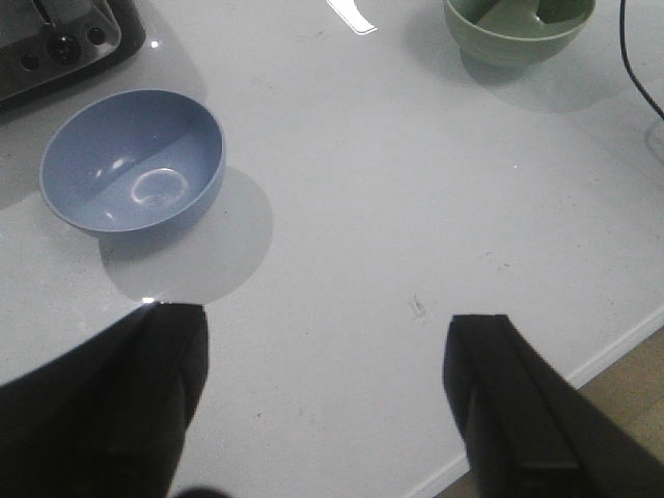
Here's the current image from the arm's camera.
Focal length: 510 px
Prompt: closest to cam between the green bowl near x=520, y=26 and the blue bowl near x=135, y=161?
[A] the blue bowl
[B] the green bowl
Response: [A] the blue bowl

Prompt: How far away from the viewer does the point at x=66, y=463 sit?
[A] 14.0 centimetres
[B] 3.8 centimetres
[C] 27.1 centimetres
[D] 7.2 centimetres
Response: [D] 7.2 centimetres

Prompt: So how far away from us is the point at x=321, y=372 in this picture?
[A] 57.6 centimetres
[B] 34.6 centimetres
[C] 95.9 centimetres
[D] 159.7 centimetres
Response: [B] 34.6 centimetres

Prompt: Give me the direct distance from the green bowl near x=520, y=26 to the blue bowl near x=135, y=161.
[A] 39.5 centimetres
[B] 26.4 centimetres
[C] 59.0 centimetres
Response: [A] 39.5 centimetres

